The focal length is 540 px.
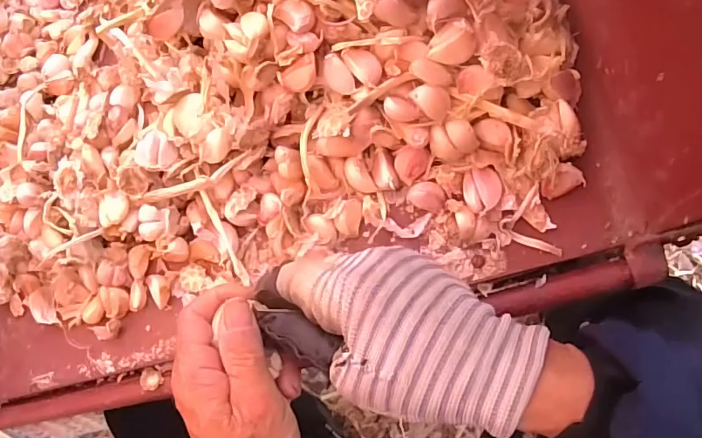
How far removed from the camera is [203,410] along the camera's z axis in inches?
9.39

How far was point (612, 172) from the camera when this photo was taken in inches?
12.41

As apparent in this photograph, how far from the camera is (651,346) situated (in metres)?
0.226

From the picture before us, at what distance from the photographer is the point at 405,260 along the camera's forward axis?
0.251 m

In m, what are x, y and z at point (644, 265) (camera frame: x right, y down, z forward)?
(0.178, 0.020, 0.289)

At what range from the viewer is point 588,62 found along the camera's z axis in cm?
31.4

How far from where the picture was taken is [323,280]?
23.8cm

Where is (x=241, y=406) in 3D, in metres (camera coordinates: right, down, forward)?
(-0.051, 0.089, 0.240)

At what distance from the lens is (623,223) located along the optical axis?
0.311m

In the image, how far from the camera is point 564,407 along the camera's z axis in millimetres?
215

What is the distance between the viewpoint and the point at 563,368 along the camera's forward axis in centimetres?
22.1
